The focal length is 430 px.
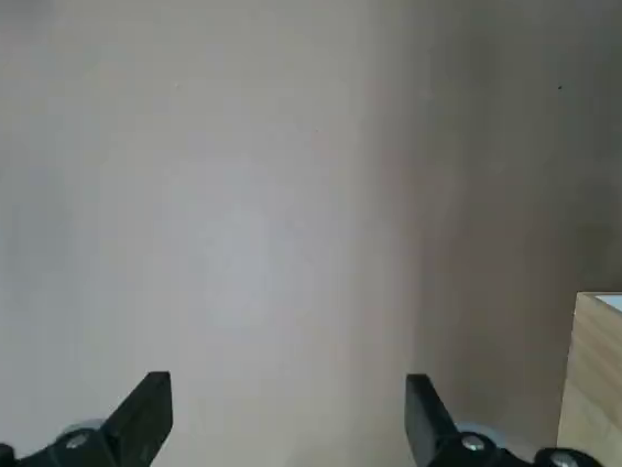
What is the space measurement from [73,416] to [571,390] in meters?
0.733

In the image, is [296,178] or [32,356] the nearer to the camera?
[296,178]

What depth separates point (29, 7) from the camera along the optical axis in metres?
0.531

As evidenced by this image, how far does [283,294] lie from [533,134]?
0.382 m

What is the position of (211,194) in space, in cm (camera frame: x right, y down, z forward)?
(-13.1, -5.1, 56.6)

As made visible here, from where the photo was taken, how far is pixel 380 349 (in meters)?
0.598

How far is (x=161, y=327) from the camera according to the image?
607mm

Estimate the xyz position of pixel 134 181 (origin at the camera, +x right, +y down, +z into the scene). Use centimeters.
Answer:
(-23.3, -6.9, 56.7)

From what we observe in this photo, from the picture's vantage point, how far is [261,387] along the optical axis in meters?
0.619

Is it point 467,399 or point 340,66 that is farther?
point 467,399

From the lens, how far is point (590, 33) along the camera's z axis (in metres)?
0.505

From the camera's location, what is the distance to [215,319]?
0.601 metres

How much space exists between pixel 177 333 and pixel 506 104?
534mm

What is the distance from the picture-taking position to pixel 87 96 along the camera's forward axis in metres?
0.549

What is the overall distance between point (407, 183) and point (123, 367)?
0.484 meters

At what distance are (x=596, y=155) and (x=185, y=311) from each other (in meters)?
0.578

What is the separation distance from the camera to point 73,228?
1.917ft

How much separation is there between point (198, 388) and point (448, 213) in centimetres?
43.4

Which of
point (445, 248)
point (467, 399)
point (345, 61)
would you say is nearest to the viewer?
point (345, 61)

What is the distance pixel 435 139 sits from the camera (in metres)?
0.538

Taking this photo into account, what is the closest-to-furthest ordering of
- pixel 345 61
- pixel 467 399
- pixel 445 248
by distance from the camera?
pixel 345 61 → pixel 445 248 → pixel 467 399

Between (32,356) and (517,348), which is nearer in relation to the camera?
(517,348)

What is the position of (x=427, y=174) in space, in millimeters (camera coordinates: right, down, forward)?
(149, -75, 547)
